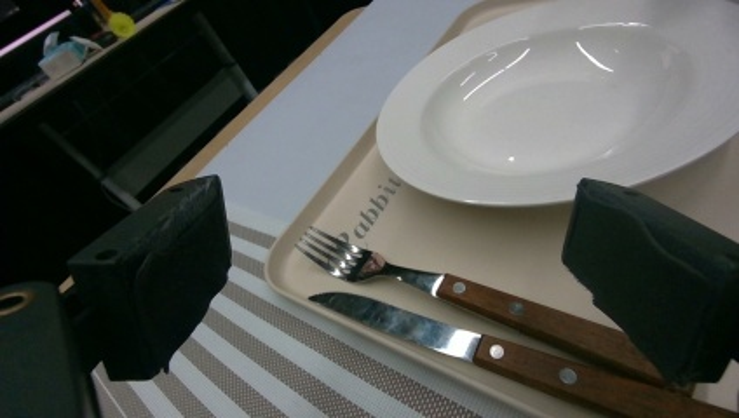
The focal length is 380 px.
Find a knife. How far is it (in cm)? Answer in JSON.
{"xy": [576, 382], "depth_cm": 14.0}
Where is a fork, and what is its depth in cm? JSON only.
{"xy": [354, 265], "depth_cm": 23.7}
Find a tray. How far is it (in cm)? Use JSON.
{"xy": [490, 244], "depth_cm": 20.9}
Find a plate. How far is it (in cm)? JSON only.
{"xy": [583, 89], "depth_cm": 26.6}
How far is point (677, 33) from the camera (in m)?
0.22
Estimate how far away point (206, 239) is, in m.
0.08
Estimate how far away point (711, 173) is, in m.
0.19
